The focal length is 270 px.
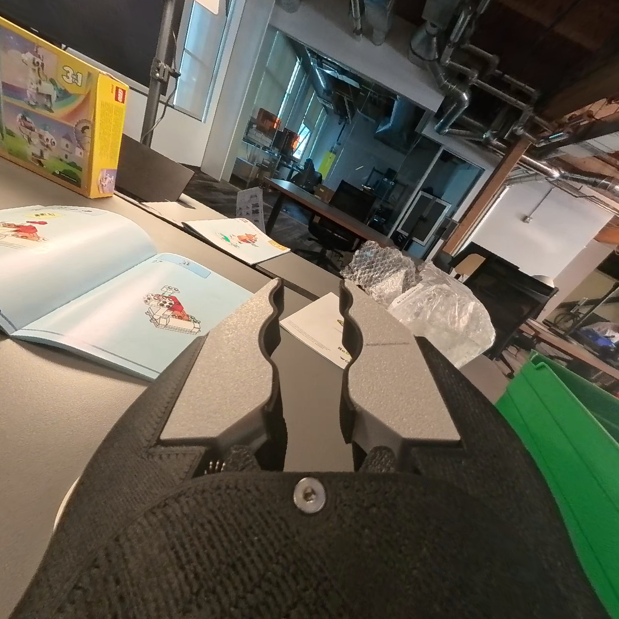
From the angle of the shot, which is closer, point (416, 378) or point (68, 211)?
point (416, 378)

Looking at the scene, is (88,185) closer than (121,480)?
No

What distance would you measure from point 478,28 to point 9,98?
490.5 centimetres

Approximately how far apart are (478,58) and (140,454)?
536.3cm

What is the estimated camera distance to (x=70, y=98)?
12.11 inches

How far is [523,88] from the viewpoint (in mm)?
3558

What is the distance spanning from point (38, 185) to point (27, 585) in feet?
1.32

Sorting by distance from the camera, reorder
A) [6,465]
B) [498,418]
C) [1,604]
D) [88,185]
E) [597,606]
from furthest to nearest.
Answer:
[88,185], [6,465], [1,604], [498,418], [597,606]

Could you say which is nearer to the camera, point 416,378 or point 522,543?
point 522,543

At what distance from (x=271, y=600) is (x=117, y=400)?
162 millimetres

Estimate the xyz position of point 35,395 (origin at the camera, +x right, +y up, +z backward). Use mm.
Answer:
(-143, -45, -145)

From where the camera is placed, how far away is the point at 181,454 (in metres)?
0.06

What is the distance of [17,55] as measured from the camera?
0.969 feet

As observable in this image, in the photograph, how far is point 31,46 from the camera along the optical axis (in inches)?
11.47

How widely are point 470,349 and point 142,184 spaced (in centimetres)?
58.4

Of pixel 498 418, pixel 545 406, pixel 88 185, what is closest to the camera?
pixel 498 418

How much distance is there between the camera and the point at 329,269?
308.0 cm

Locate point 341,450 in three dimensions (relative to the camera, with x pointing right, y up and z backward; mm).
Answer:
(24, -104, -203)

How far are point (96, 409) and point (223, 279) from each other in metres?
0.20

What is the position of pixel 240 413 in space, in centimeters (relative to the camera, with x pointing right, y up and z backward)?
(-1.7, -2.6, -7.0)

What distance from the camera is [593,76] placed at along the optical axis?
2.79 meters

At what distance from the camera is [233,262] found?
0.39m

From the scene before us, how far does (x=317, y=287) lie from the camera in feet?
1.50
